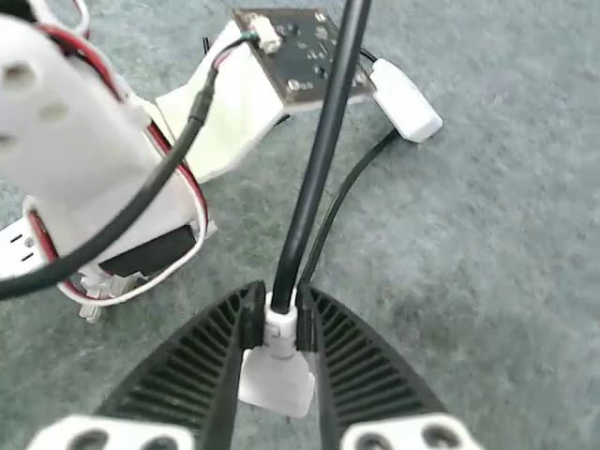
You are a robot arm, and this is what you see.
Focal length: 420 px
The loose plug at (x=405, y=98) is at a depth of 27.7cm.
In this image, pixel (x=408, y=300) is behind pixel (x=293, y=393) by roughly 10.9cm.
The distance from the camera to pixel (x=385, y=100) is 28.1cm.
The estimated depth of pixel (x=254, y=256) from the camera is 25.7cm.
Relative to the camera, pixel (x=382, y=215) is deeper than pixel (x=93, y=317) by 3.6cm.
